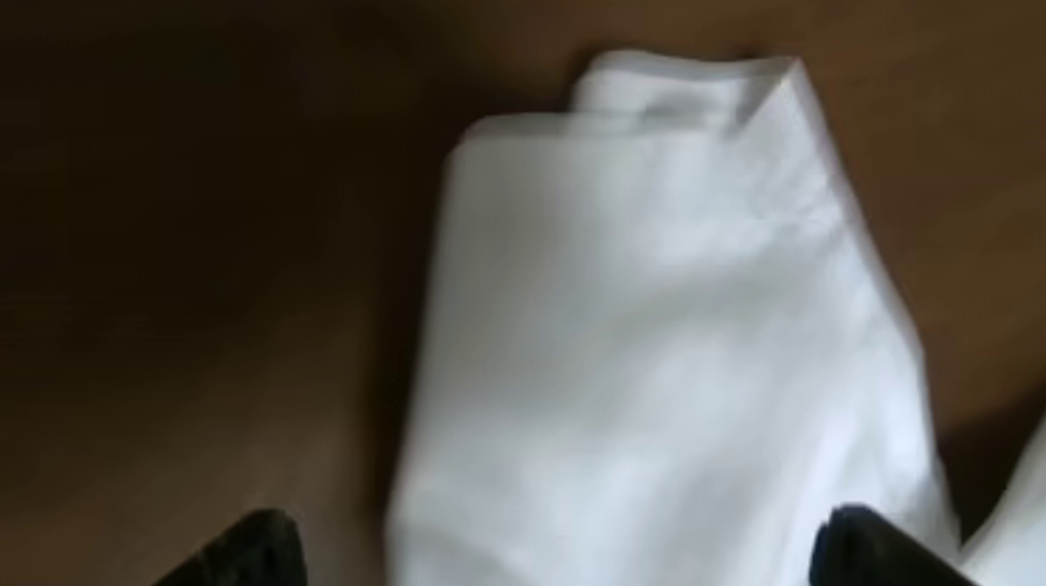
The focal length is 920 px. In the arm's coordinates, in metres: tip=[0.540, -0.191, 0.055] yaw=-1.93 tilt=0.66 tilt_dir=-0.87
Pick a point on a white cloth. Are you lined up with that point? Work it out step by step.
White cloth: pixel (672, 401)
Where the gripper would land if lowered vertically: (430, 474)
Offset right in the picture: about 0.043 m
Offset up in the picture: about 0.011 m
Picture right, in the arm's axes = (cos(yaw), sin(yaw)) = (cos(-1.93), sin(-1.93)) = (-0.352, -0.936)
Picture up, in the arm's axes = (-sin(yaw), cos(yaw)) = (0.936, -0.352)
Move = offset right * picture right + offset up * picture up = 0.043 * (-0.352, -0.936) + 0.011 * (0.936, -0.352) = (-0.005, -0.044) m
New position = tip + move = (0.540, -0.191) + (-0.005, -0.044) = (0.535, -0.235) m
Length of the move = sqrt((-0.005)^2 + (-0.044)^2) = 0.044 m
Lined up (within 0.02 m)? 0.044 >= 0.02, so no
